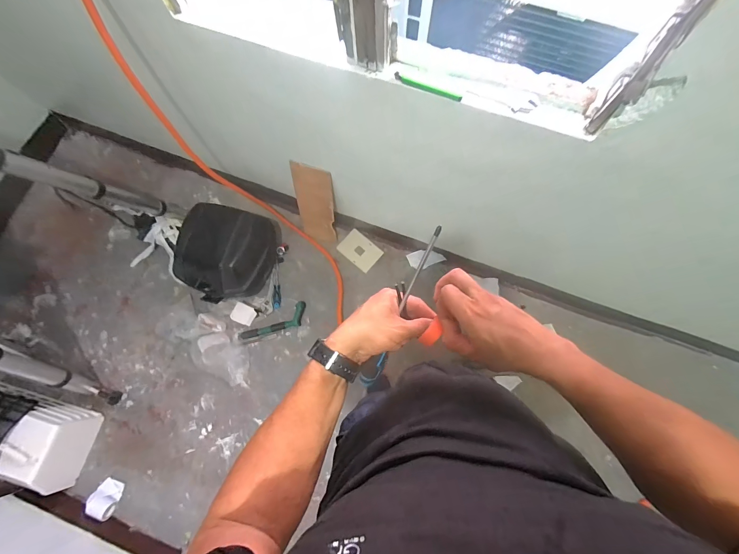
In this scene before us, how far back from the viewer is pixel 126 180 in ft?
5.911

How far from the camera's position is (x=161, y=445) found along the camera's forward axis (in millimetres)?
1375

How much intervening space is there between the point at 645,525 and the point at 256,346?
1453 millimetres

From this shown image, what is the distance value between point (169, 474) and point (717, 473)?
1.677 meters

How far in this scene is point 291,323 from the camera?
148.4cm

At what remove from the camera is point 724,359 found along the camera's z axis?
54.29 inches

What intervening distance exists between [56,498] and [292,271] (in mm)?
1282

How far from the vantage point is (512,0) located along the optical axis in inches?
31.88

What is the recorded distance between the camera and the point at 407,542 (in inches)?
7.50

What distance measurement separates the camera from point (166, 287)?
63.53 inches

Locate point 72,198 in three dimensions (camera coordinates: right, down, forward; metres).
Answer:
(-1.203, -0.315, 1.287)

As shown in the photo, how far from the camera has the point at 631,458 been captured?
0.313 m

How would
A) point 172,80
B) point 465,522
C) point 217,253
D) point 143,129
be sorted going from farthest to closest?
point 143,129 → point 217,253 → point 172,80 → point 465,522

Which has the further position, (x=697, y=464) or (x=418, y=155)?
(x=418, y=155)

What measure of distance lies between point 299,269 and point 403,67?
1052 mm

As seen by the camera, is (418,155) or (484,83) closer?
(484,83)

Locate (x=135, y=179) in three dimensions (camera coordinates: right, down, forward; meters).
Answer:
(-1.338, -0.556, 1.815)

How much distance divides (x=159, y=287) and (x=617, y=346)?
7.502ft

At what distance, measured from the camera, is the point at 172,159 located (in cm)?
178.9

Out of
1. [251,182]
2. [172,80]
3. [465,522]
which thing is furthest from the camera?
[251,182]

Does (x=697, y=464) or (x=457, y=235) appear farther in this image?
(x=457, y=235)

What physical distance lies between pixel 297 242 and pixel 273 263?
0.534 feet

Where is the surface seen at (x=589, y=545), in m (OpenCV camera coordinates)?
(0.127, 0.155, 0.183)
